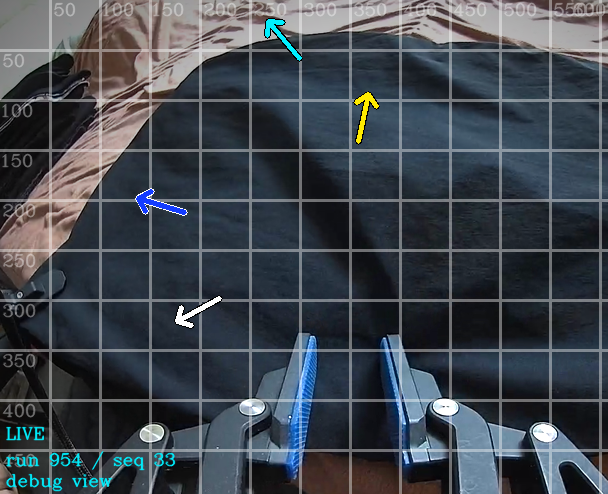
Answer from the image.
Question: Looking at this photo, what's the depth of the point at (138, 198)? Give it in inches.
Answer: 8.4 inches

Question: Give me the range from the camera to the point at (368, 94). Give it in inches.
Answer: 7.7 inches

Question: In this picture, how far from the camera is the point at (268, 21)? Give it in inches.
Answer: 19.4 inches

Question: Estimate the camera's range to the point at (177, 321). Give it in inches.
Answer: 6.1 inches

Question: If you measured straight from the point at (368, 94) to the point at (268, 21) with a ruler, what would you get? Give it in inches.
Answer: 16.9 inches

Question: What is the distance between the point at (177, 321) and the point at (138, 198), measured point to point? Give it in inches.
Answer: 4.1 inches

